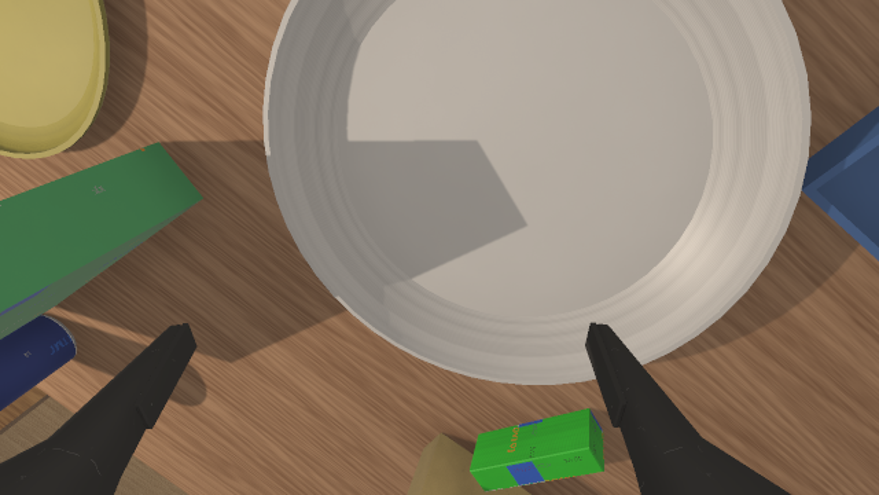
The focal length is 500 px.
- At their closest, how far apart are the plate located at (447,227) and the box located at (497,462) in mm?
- 50 mm
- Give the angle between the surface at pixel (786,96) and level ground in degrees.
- 53 degrees
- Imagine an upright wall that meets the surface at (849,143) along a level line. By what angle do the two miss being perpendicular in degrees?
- 90 degrees
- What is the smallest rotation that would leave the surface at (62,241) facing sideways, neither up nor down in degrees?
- 0 degrees
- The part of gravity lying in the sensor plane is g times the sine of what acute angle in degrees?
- 32 degrees
